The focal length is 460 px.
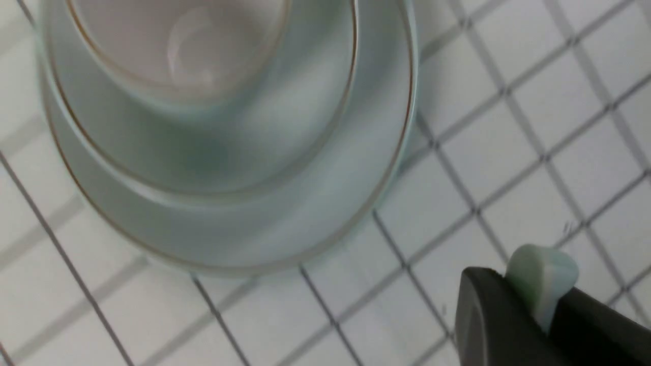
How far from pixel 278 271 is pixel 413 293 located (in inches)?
3.01

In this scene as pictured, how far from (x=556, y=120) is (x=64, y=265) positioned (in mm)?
278

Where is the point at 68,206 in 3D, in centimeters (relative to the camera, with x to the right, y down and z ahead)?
(-13.1, 0.9, 23.5)

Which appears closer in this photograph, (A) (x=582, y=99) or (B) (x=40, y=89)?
(B) (x=40, y=89)

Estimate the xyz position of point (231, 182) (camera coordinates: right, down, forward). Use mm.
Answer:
(-48, -3, 230)

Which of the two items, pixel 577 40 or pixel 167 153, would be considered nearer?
pixel 167 153

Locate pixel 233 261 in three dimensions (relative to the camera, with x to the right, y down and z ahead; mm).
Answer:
(-46, 36, 228)

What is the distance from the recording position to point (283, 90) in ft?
0.78

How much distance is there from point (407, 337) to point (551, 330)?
17.0 cm

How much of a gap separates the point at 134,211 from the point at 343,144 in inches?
4.22

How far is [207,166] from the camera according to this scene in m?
0.23

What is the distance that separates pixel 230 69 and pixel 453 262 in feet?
0.52

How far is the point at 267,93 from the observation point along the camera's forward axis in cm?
23.7

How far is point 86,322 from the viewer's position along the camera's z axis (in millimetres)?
235

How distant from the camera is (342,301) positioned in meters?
0.25

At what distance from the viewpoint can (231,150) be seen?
0.762 ft

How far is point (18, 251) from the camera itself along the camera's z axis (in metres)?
0.23

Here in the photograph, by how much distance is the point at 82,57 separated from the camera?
220mm

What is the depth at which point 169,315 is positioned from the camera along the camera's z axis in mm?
242

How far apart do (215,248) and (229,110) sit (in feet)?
0.23
